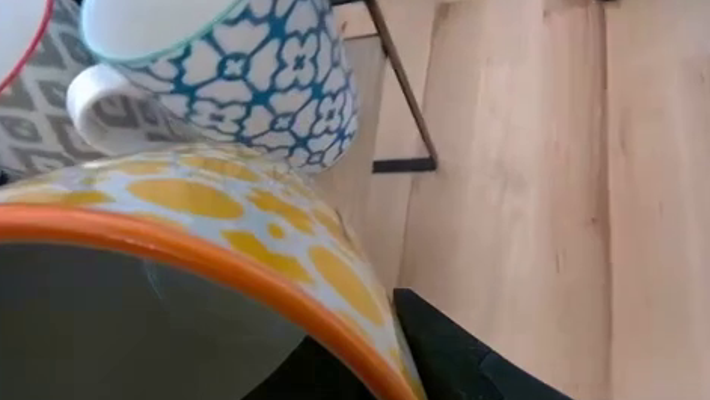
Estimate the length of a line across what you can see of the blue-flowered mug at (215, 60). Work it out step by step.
Actual size ≈ 9.2 cm
Endpoints: (101, 60), (347, 60)
Apparent size = 347 - 101 = 246 px
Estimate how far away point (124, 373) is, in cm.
14.9
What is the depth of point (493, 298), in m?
0.33
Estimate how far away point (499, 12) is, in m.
0.43
